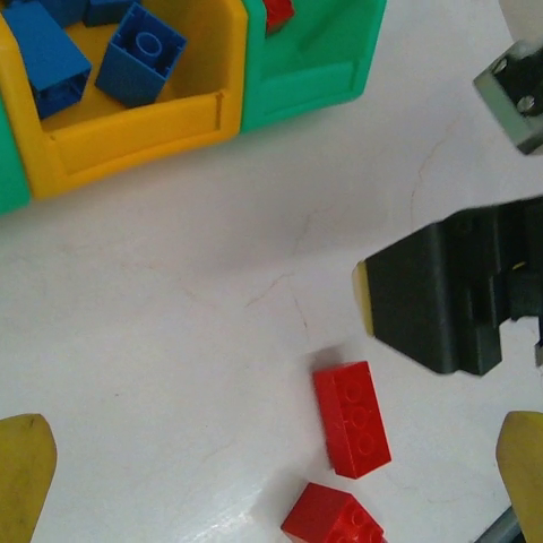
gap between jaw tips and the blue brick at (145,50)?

21.5 cm.

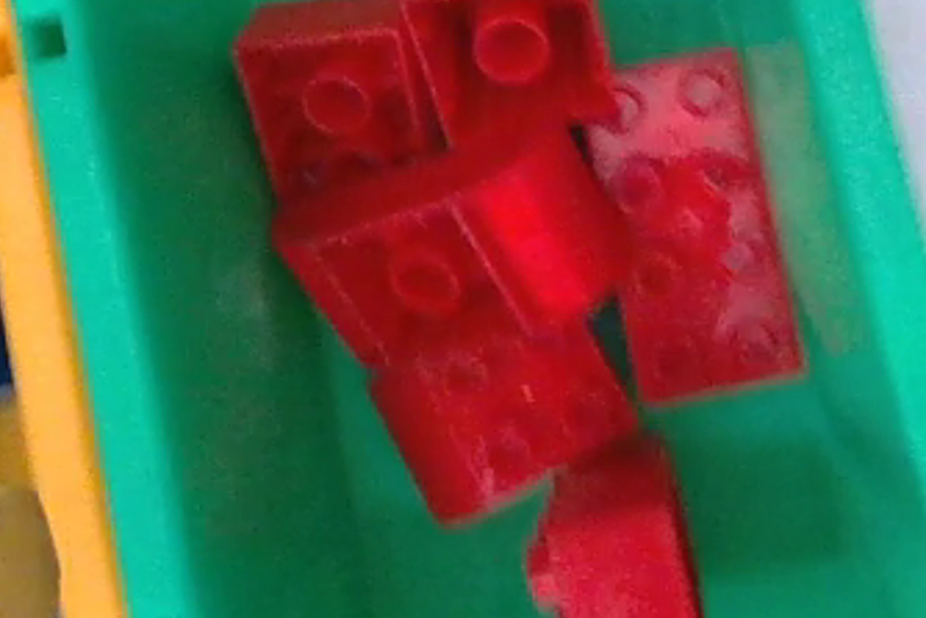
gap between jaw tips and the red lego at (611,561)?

7.0 cm.

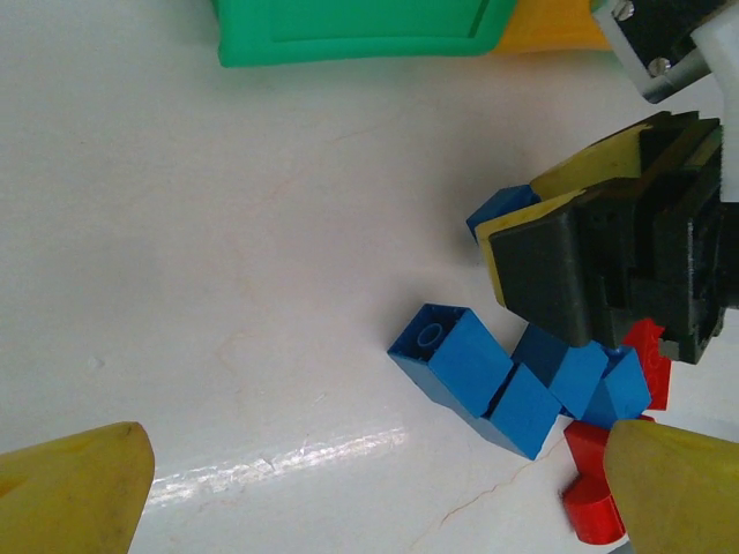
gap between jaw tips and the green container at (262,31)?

12.7 cm.

